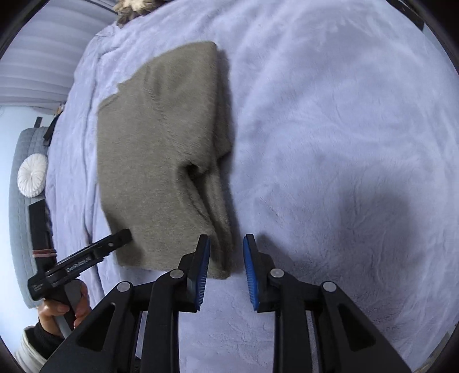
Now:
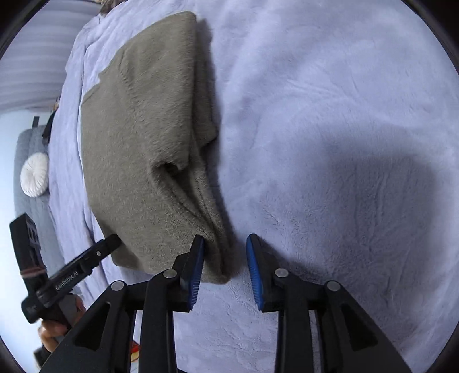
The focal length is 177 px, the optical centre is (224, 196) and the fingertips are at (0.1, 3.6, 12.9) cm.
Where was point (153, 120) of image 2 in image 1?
[180, 131]
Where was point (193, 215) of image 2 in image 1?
[202, 215]
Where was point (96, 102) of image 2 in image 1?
[116, 111]
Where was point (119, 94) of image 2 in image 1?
[144, 107]
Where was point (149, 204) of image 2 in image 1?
[166, 203]
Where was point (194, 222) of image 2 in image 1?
[202, 221]
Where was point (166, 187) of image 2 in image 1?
[185, 187]
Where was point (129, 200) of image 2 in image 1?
[148, 200]
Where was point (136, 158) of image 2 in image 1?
[160, 162]
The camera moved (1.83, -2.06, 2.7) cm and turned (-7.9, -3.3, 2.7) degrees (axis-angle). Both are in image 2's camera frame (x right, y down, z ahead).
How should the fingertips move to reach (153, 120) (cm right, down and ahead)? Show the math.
Match in image 1: (180, 131)
Lens distortion: too large to triangulate
Depth by eye ≈ 11.1 cm
Right of the camera ≈ -5.1 cm
Down from the camera ≈ -5.5 cm
Offset = (right, down, depth) - fingertips = (-5.1, -5.5, 11.1) - (0.1, 3.6, 12.9) = (-5.2, -9.1, -1.8) cm
Would the fingertips close on that exact spot? no
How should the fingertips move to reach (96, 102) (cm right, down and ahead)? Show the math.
Match in image 1: (116, 111)
Lens distortion: too large to triangulate
Depth by eye ≈ 18.4 cm
Right of the camera ≈ -19.2 cm
Down from the camera ≈ -14.0 cm
Offset = (right, down, depth) - fingertips = (-19.2, -14.0, 18.4) - (0.1, 3.6, 12.9) = (-19.3, -17.6, 5.5) cm
Would the fingertips close on that exact spot? no
